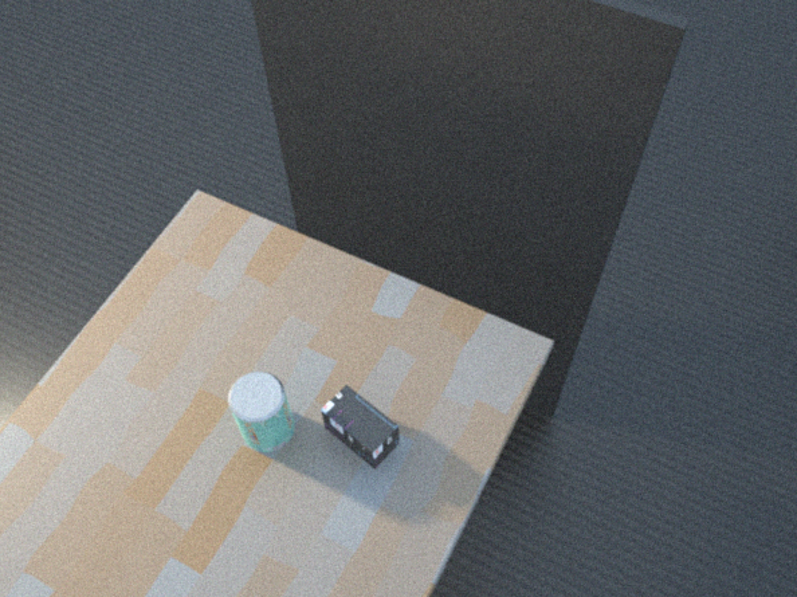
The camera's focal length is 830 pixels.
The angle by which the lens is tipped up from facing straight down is 32 deg.
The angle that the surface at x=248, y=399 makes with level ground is 0 deg.
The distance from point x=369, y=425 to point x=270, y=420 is 13 centimeters.
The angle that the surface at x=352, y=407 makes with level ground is 0 deg.
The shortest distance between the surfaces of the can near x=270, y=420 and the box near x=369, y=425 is 4 centimeters.
